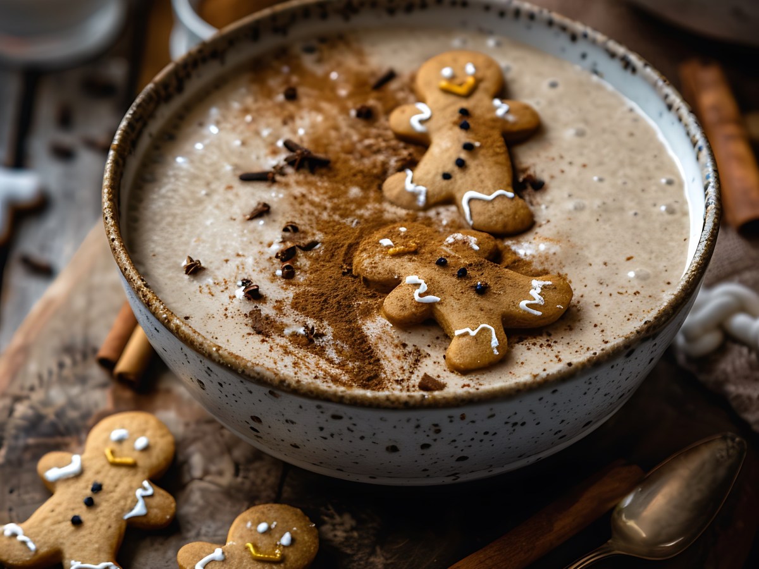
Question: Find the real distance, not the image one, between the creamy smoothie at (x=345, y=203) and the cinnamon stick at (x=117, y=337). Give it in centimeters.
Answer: Estimated: 8.3 centimetres.

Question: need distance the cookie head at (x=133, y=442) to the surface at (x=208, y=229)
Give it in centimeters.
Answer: Straight line: 6.0 centimetres.

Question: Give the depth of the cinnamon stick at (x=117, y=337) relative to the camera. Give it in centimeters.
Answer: The camera is 37.5 centimetres from the cinnamon stick at (x=117, y=337).

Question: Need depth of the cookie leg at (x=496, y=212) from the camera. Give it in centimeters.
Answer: Roughly 33.2 centimetres.

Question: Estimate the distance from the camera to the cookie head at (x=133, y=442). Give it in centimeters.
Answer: The camera is 34.3 centimetres from the cookie head at (x=133, y=442).

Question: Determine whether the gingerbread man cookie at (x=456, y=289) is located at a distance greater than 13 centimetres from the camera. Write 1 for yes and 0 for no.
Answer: 1

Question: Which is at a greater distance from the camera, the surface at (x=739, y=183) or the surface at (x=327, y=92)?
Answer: the surface at (x=739, y=183)

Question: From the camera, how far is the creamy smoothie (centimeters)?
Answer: 34.1 centimetres.

